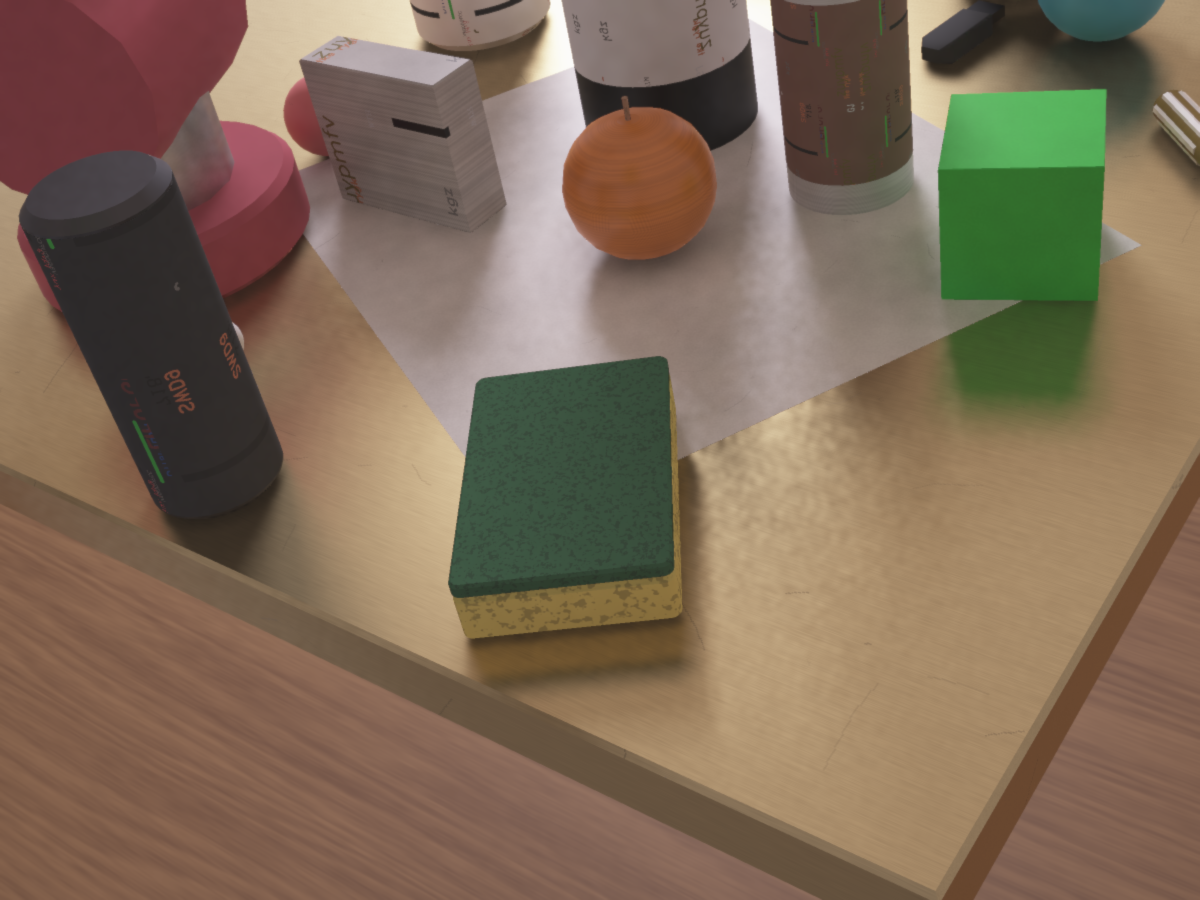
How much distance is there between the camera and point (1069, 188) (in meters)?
0.552

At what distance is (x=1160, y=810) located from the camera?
1.317 metres

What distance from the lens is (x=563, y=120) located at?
0.774 metres

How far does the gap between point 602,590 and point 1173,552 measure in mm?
1226

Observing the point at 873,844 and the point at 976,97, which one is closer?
the point at 873,844

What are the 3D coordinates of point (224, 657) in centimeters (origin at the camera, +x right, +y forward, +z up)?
(-42.1, 166.6, -23.2)

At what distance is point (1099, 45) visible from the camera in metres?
0.739

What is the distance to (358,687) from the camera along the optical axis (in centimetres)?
159.6

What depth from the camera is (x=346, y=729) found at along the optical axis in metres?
1.553

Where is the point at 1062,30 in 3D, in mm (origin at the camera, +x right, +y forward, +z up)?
(229, 735, 207)

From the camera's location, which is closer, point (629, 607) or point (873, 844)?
point (873, 844)

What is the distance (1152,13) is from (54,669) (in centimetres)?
140.2

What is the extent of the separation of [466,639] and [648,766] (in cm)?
8.5

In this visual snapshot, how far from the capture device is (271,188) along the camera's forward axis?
696 millimetres

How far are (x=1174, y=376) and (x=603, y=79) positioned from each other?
305mm

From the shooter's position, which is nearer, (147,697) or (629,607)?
(629,607)

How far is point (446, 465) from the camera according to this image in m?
0.570
